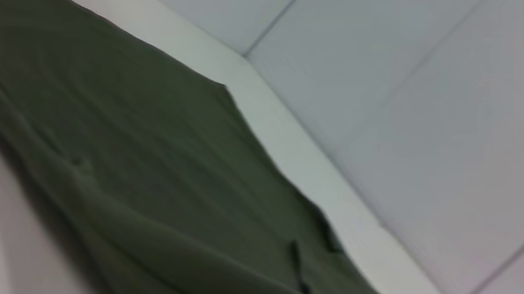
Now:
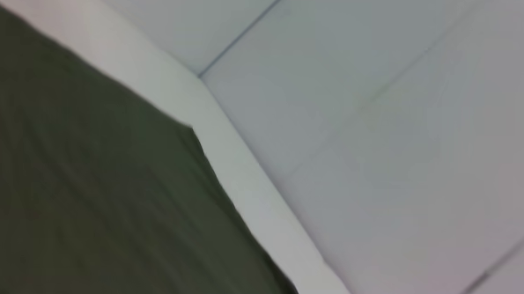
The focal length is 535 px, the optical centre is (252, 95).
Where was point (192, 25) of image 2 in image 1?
[233, 7]
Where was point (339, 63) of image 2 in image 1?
[384, 31]
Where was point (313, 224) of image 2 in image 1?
[370, 192]
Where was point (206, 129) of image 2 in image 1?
[256, 108]
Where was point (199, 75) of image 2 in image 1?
[244, 55]
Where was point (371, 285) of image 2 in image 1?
[432, 248]
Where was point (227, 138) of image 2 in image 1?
[277, 115]
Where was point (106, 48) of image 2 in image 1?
[153, 38]
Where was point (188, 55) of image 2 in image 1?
[232, 37]
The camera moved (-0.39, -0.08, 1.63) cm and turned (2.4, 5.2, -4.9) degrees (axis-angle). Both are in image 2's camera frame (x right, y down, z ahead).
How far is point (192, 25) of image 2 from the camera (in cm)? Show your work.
Same point in image 1: (233, 7)
Lens distortion: small
With the camera's turn undone = (233, 7) rotated by (-2.4, -5.2, 4.9) degrees = (191, 26)
Disparity in x = 191 − 192 = -1 px, too small to triangulate
Depth by eye ≈ 123.2 cm
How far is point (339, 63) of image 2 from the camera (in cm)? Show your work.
Same point in image 1: (384, 31)
Lens distortion: small
With the camera's turn undone = (384, 31) rotated by (-2.4, -5.2, 4.9) degrees = (337, 64)
Disparity in x = 337 − 339 = -2 px, too small to triangulate
Depth by eye ≈ 116.8 cm
